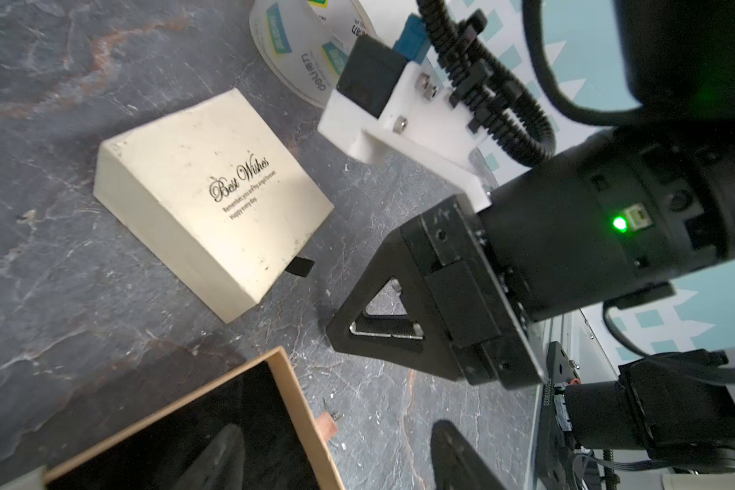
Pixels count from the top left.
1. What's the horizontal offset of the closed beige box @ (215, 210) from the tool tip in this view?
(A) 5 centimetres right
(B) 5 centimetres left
B
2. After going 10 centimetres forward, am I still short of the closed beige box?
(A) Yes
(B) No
B
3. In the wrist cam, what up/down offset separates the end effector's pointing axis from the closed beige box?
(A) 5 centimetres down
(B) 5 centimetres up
B
